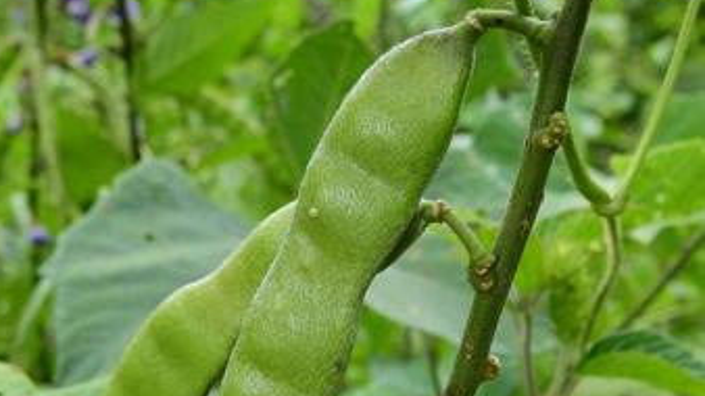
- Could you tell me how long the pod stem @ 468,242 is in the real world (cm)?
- 1.4 centimeters
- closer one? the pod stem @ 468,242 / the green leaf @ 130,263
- the pod stem
